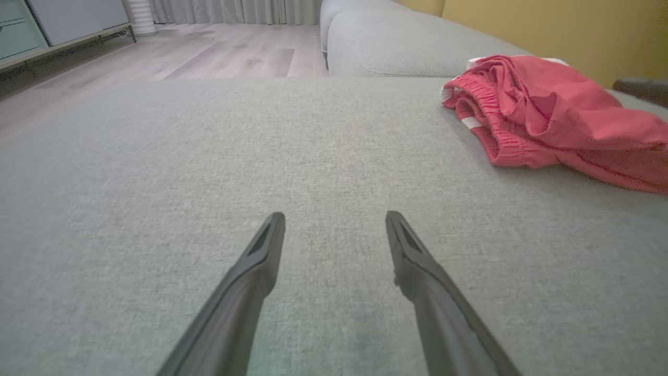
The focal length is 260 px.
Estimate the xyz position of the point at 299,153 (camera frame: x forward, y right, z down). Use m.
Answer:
(0.206, -0.027, -0.037)

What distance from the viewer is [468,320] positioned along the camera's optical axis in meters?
0.06

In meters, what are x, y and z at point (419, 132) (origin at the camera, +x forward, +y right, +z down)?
(0.229, 0.077, -0.060)

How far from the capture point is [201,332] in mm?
59

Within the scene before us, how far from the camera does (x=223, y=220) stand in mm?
158

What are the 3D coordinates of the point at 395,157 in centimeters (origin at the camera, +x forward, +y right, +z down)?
(20.2, 4.8, -3.3)

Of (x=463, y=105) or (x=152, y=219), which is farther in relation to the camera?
(x=463, y=105)

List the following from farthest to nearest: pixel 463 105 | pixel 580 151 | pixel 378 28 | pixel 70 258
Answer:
pixel 378 28 > pixel 463 105 > pixel 580 151 > pixel 70 258

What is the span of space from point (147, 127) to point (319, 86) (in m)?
0.20

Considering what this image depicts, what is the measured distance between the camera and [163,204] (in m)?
0.17

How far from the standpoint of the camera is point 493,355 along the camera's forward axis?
0.05 meters

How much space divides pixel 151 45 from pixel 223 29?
0.91m

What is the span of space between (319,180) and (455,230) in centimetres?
9.4

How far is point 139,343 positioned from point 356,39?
864 mm

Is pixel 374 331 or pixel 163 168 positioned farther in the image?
pixel 163 168

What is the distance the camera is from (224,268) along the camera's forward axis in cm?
13.7

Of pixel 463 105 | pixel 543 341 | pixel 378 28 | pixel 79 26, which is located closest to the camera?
pixel 543 341

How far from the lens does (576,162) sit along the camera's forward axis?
0.581ft

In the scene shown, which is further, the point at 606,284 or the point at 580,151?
the point at 580,151

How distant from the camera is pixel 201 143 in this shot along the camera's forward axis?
216mm

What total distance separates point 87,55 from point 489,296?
2930 mm

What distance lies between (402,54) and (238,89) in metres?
0.43

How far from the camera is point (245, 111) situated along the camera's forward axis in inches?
10.34
